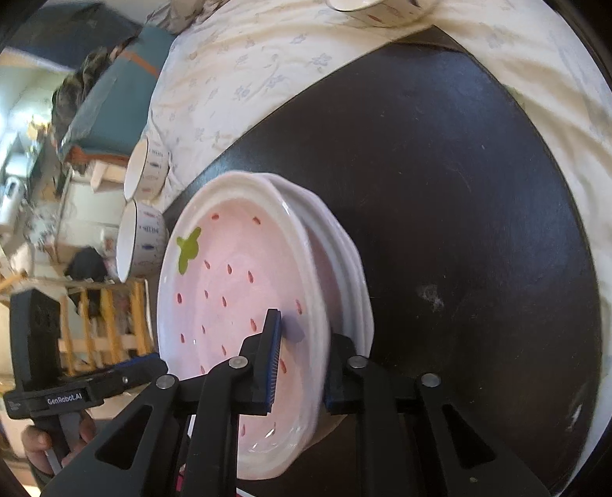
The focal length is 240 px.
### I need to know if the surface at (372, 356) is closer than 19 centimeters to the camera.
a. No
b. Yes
b. Yes

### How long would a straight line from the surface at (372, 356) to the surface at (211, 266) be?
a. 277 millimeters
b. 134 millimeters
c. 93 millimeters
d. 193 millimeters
b. 134 millimeters

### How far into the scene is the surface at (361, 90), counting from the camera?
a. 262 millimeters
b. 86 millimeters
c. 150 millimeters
c. 150 millimeters

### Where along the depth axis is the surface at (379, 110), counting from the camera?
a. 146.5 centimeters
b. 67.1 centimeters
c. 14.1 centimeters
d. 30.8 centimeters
c. 14.1 centimeters

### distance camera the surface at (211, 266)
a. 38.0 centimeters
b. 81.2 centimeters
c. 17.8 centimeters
c. 17.8 centimeters

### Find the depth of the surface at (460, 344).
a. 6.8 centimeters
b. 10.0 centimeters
b. 10.0 centimeters

